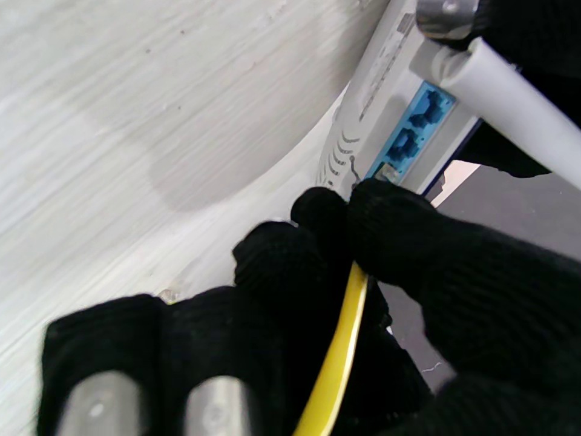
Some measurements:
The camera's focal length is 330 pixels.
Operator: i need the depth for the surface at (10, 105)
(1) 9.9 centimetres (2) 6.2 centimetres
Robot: (1) 9.9 centimetres
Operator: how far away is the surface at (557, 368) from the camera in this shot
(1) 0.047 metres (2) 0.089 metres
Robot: (1) 0.047 metres
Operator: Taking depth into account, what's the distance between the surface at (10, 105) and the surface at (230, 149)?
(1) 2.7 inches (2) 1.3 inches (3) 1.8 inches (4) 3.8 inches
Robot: (4) 3.8 inches
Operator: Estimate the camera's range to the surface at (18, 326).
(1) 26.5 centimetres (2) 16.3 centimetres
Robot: (2) 16.3 centimetres
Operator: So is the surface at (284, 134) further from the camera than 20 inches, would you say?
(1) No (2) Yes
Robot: (1) No
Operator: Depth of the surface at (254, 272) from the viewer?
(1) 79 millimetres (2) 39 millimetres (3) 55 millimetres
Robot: (1) 79 millimetres
